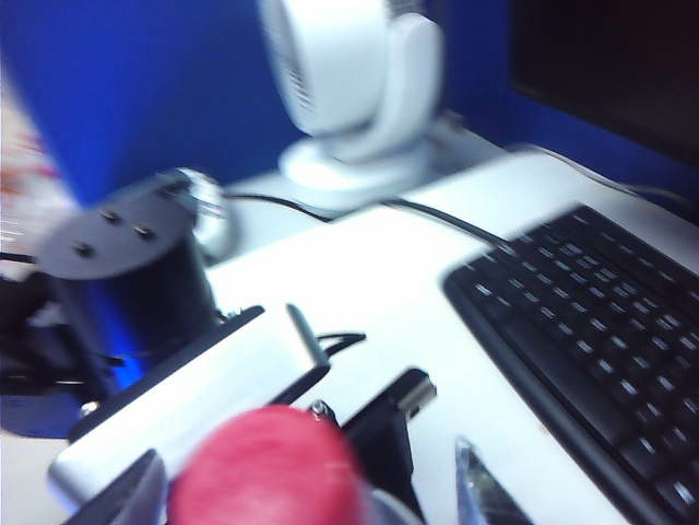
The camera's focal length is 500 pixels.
Query: From this vantage point, how far off is the surface at <170, 252>?
Result: Looks like 0.200 m.
Query: The surface at <89, 167> — depth?
Result: 0.707 m or so.
Query: Estimate depth: the surface at <316, 265>.
Result: Close to 0.497 m.
Query: How distant is the surface at <224, 71> from the surface at <170, 252>?
Result: 0.578 m or so.
Query: Is the surface at <508, 80> nearer to the point the photo was taken from than the surface at <224, 71>? Answer yes or no.
Result: yes
Query: Please report the distance between the lens and the surface at <272, 343>.
Result: About 0.139 m.
